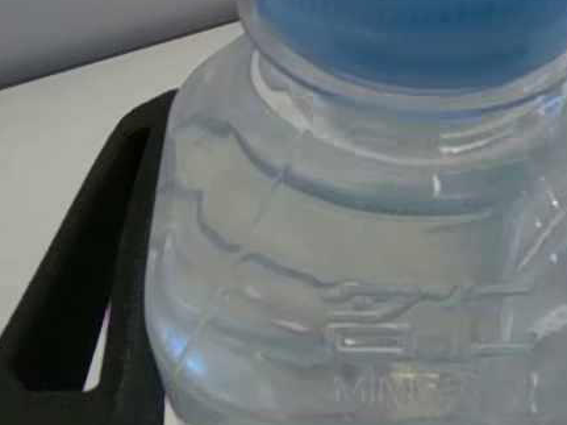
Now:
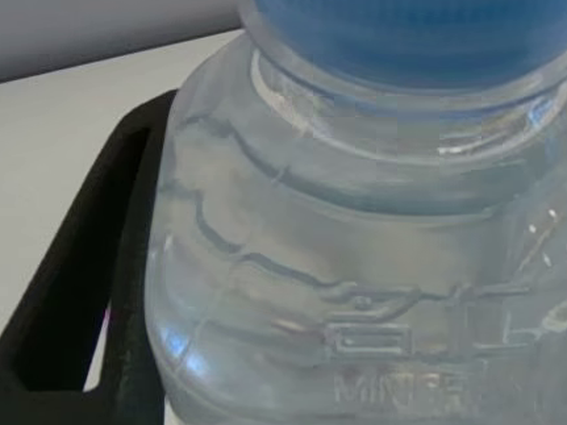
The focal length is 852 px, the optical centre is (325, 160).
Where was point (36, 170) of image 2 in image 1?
out of view
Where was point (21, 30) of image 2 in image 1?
out of view
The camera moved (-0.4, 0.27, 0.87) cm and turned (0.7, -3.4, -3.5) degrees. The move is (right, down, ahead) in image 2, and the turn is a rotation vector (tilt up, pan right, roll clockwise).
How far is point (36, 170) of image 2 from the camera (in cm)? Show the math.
Match in image 1: out of view, so can't triangulate
Estimated depth ≈ 27.5 cm
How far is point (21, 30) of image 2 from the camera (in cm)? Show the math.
Match in image 1: out of view, so can't triangulate
Estimated depth ≈ 28.9 cm
